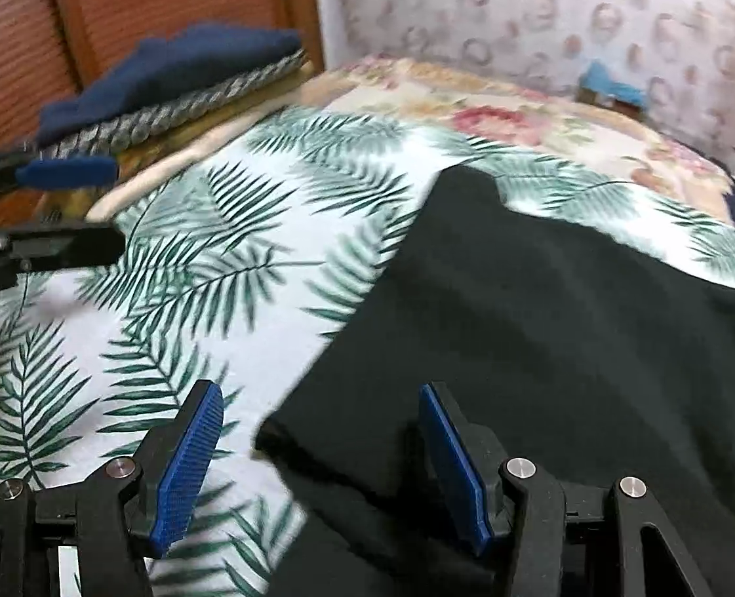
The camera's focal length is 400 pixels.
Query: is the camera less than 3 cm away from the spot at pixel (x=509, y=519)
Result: No
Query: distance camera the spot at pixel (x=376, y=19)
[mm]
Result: 1844 mm
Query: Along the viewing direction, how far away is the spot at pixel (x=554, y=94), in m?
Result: 1.656 m
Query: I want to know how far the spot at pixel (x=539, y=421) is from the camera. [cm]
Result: 14.5 cm
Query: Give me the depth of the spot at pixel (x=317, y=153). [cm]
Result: 31.9 cm
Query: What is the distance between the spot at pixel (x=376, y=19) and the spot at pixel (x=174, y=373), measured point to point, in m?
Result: 2.262 m
